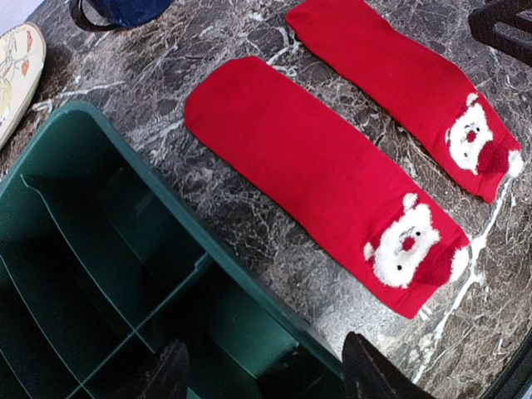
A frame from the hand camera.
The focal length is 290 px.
If x runs from the photo's left edge rightward, is the Santa sock at column 355, row 201's x minus the dark blue mug's x negative?
1: no
2: yes
-> 1
When the gripper slides sideways to push the dark blue mug, which side of the gripper leads, right or left, from the camera's view?
1: left
2: right
-> 1
If a level laser beam moves downward across the image from its top, which of the Santa sock at column 355, row 201 or the dark blue mug does it cross first?
1: the dark blue mug
2: the Santa sock
-> 1
Is the Santa sock at column 355, row 201 lost if only the left half of the frame is kept?
1: yes
2: no
-> 1
